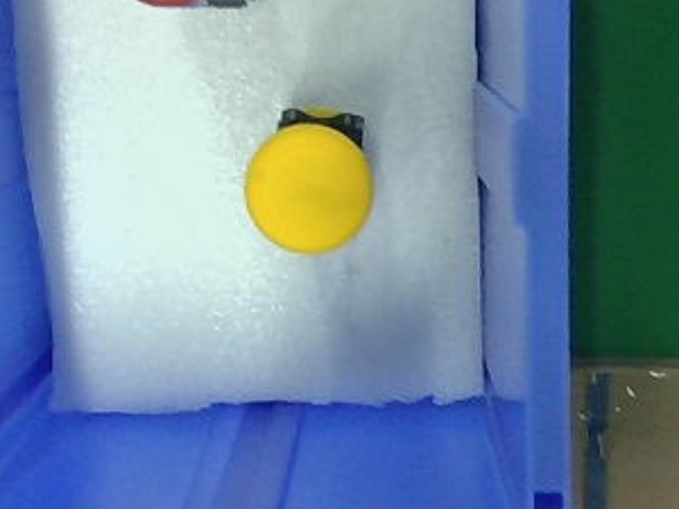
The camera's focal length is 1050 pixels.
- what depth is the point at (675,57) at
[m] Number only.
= 0.313
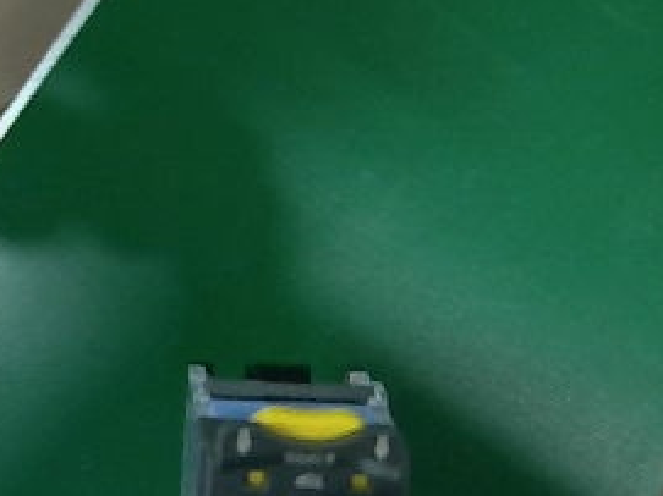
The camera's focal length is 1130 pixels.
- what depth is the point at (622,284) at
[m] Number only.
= 0.221
